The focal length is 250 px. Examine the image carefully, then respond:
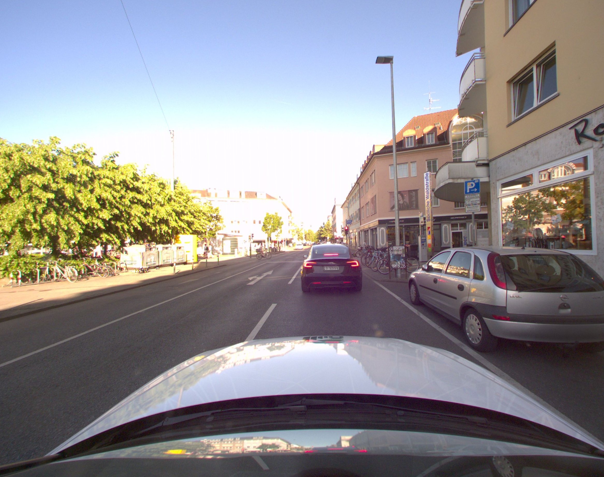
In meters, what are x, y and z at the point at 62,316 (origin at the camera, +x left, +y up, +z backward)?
(5.73, -1.86, -6.49)

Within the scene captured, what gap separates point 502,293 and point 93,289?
13.2 metres

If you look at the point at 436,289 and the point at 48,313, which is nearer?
the point at 436,289

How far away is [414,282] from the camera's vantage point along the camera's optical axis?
5603mm

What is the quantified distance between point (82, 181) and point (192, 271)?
6.94 metres

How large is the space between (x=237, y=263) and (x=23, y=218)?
12.7 metres

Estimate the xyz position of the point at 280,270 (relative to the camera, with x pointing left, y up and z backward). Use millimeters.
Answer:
(1103, -1761, -13886)

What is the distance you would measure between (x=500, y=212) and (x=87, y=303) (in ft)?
46.5

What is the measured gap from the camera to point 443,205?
25146 mm

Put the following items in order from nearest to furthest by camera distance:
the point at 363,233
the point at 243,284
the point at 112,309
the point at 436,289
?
the point at 436,289 < the point at 112,309 < the point at 243,284 < the point at 363,233

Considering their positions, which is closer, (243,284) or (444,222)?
(243,284)

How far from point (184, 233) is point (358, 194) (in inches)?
1103

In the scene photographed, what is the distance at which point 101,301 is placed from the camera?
8.17 m

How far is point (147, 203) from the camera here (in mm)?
17927

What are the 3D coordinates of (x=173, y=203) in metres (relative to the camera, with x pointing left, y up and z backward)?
(9.89, 2.68, -20.30)

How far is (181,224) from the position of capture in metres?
21.1

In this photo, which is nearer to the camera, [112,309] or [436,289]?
[436,289]

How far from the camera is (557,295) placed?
2.84 meters

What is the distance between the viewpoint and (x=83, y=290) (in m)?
10.1

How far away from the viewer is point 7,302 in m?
8.35

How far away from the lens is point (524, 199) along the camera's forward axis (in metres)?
8.86

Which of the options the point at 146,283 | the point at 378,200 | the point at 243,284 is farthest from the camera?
the point at 378,200

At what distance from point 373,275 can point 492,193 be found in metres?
5.54
